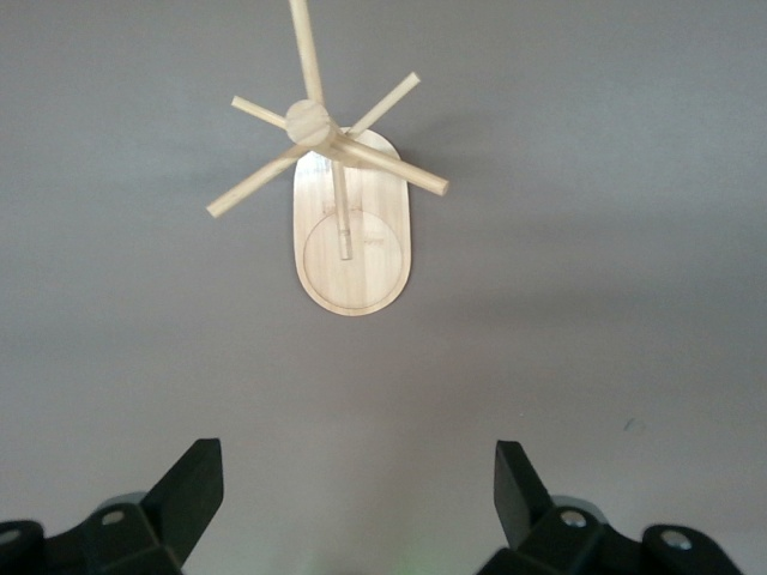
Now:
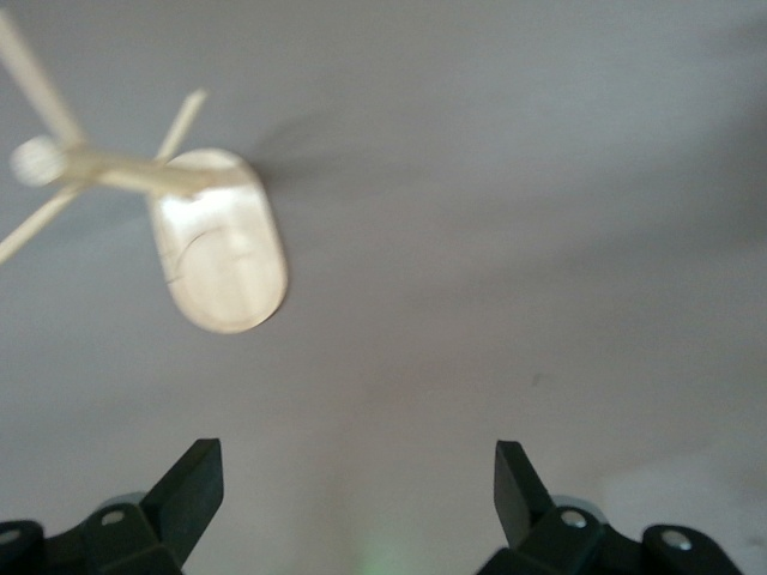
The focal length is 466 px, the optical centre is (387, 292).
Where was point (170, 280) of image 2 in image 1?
[298, 252]
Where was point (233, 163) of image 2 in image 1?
[385, 148]
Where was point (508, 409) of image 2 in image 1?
[592, 443]
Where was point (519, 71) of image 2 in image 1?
[687, 110]
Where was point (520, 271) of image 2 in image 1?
[638, 309]
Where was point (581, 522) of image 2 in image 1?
on the gripper
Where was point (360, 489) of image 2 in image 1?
[427, 492]
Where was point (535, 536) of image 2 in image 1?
on the gripper
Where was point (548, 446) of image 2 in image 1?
[621, 487]
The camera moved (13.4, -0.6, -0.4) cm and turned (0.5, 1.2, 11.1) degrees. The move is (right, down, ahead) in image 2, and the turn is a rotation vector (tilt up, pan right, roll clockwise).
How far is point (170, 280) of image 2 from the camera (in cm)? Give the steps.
Same point in image 1: (298, 252)
Lens distortion: small
Without the rotation = (298, 252) rotated by (-0.5, -1.2, -11.1) degrees = (282, 275)
Shift in x = 282 - 170 = 112 px
Pixels from centre = 282 - 387 = -105 px
Depth = (focal length · move right - pixels from centre · move ahead) / shift = (466 · 13.4 - (-105) · (-0.4)) / 112 = (6244.4 - 42) / 112 = 6202.4 / 112 = 55.4 cm
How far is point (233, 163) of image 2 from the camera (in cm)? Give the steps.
Same point in image 1: (385, 148)
Lens distortion: small
Without the rotation = (385, 148) rotated by (-0.5, -1.2, -11.1) degrees = (348, 156)
Shift in x = 348 - 233 = 115 px
Pixels from centre = 348 - 387 = -39 px
Depth = (focal length · move right - pixels from centre · move ahead) / shift = (466 · 13.4 - (-39) · (-0.4)) / 115 = (6244.4 - 15.6) / 115 = 6228.8 / 115 = 54.2 cm
